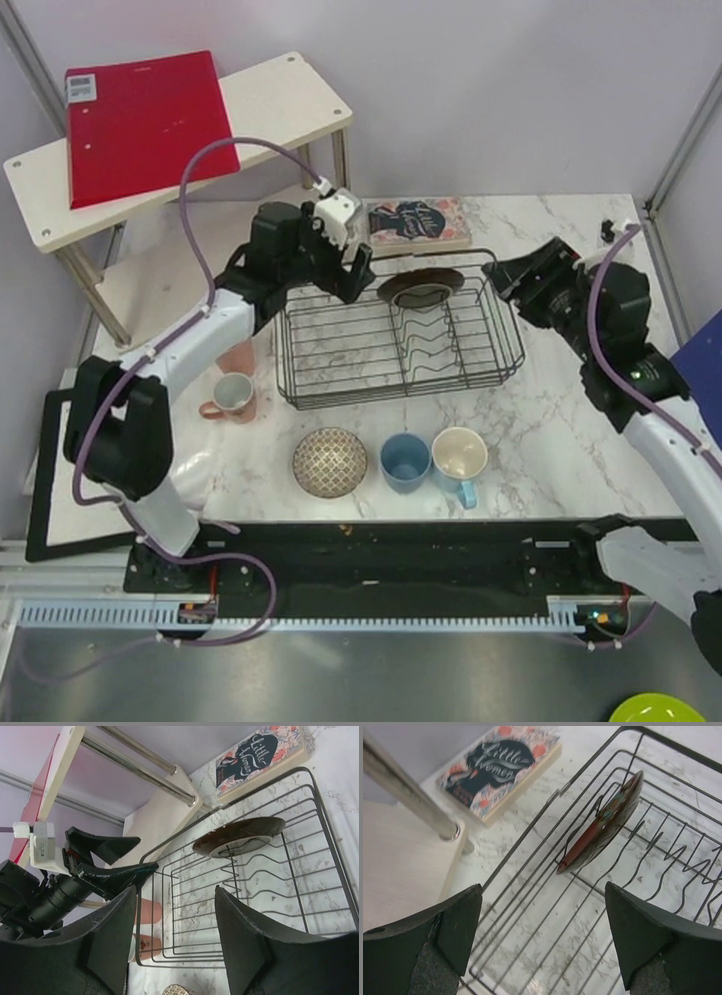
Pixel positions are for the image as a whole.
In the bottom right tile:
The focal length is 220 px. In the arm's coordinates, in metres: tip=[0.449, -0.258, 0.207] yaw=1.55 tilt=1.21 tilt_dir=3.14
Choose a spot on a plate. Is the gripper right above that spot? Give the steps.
Plate: pixel (604, 824)
Where the gripper would land: (550, 914)
Offset right in the image ≈ 0.057 m
Offset up in the image ≈ 0.070 m
Image right, in the arm's axes = (cos(yaw), sin(yaw)) = (cos(1.55), sin(1.55)) = (0.021, 1.000)
Image up, in the arm's axes = (-sin(yaw), cos(yaw)) = (-1.000, 0.021)
Move = offset right × image right + offset up × image up = 0.057 × (0.021, 1.000) + 0.070 × (-1.000, 0.021) = (-0.069, 0.058) m
Target = tip + move = (0.449, -0.258) + (-0.069, 0.058) = (0.380, -0.200) m
Length of the move = √((-0.069)² + 0.058²) = 0.090 m
Lined up (within 0.02 m)? 0.090 ≥ 0.02, so no
